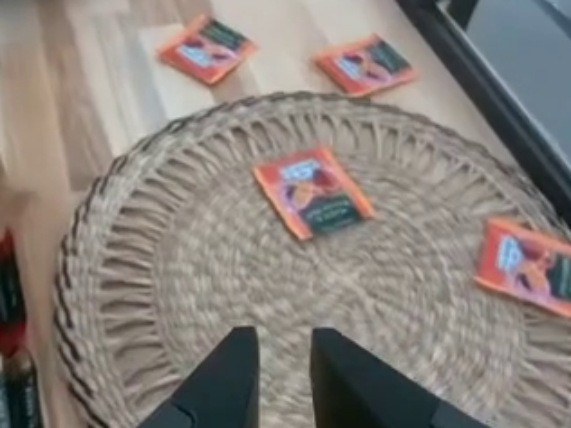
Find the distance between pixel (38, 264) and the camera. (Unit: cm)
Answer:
38.7
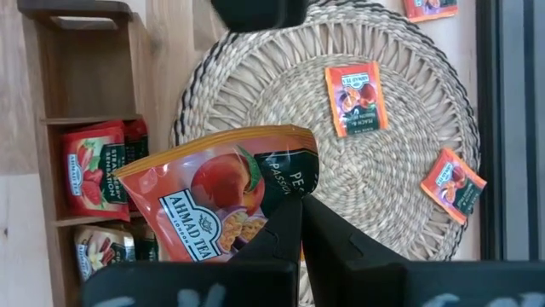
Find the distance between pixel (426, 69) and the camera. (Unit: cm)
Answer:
33.6
